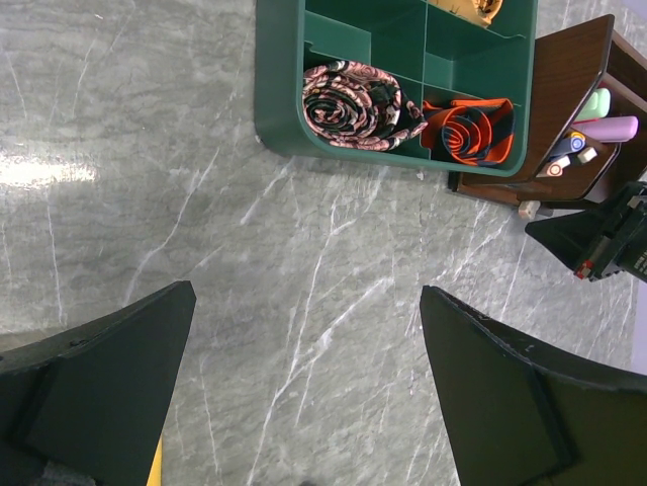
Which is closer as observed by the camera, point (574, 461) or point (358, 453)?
point (574, 461)

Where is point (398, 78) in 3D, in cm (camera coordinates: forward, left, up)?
(29.0, -5.6, 12.3)

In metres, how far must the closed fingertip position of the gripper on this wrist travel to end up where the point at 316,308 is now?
0.203

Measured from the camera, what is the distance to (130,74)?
0.832ft

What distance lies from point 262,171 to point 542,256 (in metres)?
0.429

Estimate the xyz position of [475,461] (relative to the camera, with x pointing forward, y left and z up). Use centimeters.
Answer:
(9.5, -3.7, -5.2)

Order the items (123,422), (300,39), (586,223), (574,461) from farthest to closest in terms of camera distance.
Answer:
(586,223) > (300,39) > (123,422) > (574,461)

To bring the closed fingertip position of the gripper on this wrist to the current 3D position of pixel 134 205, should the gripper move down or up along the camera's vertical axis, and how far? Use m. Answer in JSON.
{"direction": "up", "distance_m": 0.045}

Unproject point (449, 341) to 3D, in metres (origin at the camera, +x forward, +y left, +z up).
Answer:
(0.115, -0.037, -0.028)

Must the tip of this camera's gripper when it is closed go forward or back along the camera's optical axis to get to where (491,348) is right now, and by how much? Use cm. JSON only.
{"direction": "back", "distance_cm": 6.3}

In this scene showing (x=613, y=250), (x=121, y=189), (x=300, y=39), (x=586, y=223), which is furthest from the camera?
(x=586, y=223)

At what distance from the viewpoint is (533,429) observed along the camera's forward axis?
0.069 metres

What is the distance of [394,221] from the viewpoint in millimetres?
389

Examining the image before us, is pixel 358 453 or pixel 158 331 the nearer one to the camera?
pixel 158 331

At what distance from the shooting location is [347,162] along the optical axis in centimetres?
35.2

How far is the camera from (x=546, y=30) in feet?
1.641

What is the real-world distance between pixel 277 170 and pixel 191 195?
0.071 metres

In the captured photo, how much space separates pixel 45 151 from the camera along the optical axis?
23.3 centimetres

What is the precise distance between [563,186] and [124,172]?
422 mm

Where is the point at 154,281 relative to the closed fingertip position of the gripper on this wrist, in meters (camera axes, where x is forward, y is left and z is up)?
(0.124, 0.111, -0.008)

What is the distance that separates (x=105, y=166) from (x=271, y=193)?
0.117 meters

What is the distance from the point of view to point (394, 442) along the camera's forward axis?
1.375 ft

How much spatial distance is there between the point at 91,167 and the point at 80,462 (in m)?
0.212

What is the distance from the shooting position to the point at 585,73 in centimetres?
31.8

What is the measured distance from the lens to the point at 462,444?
0.104 metres

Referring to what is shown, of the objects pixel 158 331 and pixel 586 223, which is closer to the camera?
pixel 158 331

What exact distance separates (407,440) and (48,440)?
0.425 m
